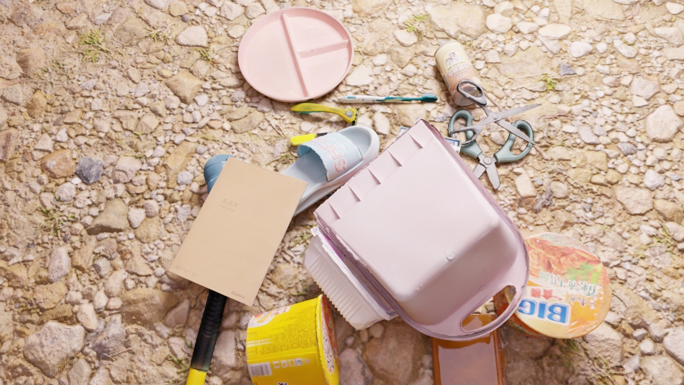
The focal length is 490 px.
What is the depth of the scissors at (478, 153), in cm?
89.0
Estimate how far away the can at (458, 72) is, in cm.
92.9
